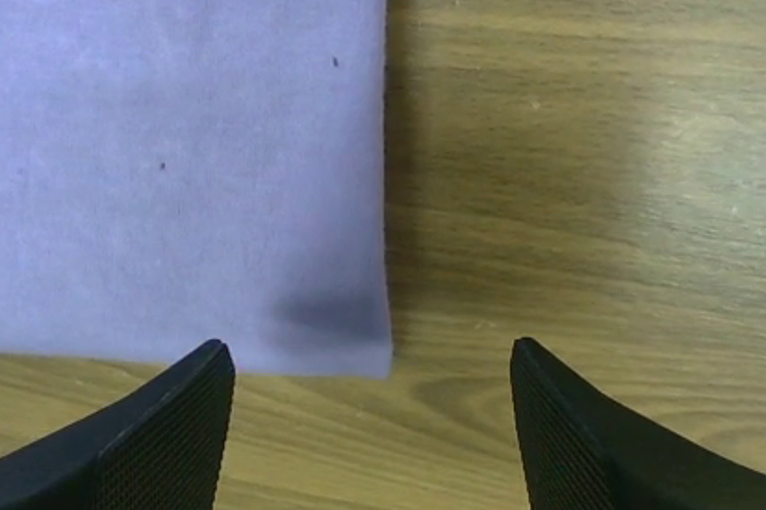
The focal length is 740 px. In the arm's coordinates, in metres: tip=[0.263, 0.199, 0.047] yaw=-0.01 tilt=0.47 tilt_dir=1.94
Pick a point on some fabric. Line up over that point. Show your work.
Fabric: at (91, 30)
Where the gripper would land: (395, 294)
Gap right in the picture ≈ -0.065 m
Gap up in the picture ≈ 0.060 m
Picture right, in the arm's axes = (cos(yaw), sin(yaw)) = (cos(-0.01), sin(-0.01)) = (1.000, -0.010)
Picture up, in the arm's axes = (-sin(yaw), cos(yaw)) = (0.010, 1.000)
Move = gap right × picture right + gap up × picture up = -0.065 × (1.000, -0.010) + 0.060 × (0.010, 1.000) = (-0.064, 0.061) m
Goal = tip + move = (0.263, 0.199) + (-0.064, 0.061) = (0.199, 0.260) m
Distance to move = √((-0.064)² + 0.061²) = 0.088 m
Lined up before the move (within 0.02 m)? 0.088 ≥ 0.02, so no
